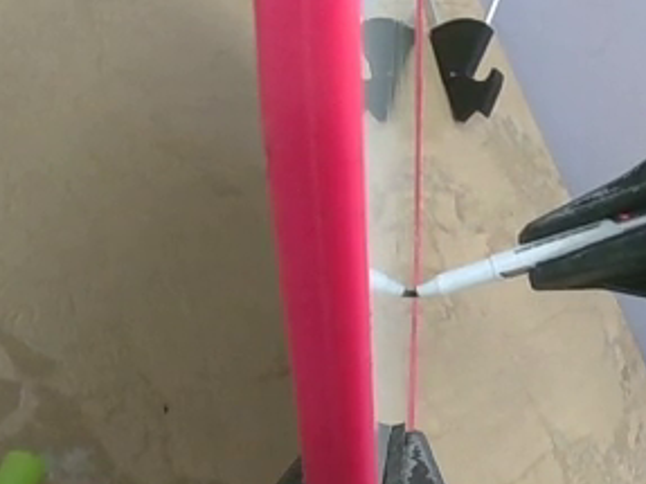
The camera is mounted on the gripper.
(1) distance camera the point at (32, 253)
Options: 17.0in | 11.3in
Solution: 11.3in
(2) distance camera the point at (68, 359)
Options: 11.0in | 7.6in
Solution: 11.0in
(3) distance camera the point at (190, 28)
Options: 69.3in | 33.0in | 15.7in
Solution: 15.7in
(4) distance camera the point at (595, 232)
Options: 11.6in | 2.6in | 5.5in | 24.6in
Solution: 11.6in
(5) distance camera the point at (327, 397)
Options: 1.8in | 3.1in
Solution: 3.1in
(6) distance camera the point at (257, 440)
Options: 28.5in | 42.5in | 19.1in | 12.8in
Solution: 12.8in
